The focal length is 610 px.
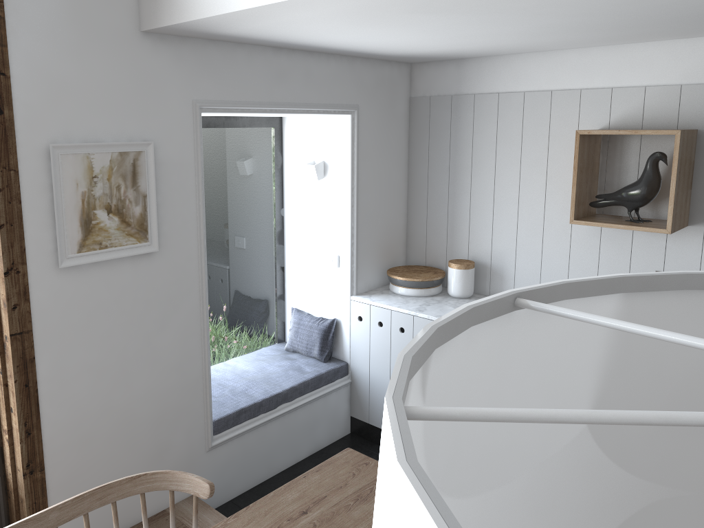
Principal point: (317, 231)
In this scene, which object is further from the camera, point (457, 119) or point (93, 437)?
point (457, 119)

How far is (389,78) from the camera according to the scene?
12.1 feet

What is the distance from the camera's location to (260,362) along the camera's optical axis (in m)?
3.72

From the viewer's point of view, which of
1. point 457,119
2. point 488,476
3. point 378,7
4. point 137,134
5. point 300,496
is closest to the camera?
point 488,476

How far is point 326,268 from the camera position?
3.79 m

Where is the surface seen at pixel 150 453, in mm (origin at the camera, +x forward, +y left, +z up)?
(2756, 750, -1007)

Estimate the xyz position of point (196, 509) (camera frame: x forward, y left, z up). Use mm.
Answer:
(1679, 329, -767)

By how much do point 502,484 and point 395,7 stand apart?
1873 mm

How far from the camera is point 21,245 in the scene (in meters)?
2.24

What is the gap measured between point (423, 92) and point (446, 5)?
72.7 inches

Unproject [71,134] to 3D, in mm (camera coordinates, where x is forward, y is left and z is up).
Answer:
(2324, 942, 371)

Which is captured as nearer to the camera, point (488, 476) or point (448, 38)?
point (488, 476)

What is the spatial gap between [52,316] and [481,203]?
2.42m

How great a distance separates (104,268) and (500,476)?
233cm

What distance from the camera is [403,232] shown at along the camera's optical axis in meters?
3.99

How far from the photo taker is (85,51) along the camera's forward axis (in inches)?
91.7

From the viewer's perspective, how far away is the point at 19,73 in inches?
85.3

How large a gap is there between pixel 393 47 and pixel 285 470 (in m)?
2.36

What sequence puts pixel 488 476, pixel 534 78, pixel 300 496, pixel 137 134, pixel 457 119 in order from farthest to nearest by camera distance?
pixel 457 119
pixel 534 78
pixel 137 134
pixel 300 496
pixel 488 476

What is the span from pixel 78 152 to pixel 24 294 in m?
0.57

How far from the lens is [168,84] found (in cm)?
260

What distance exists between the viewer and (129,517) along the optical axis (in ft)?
8.90

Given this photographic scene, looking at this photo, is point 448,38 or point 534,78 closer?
point 448,38
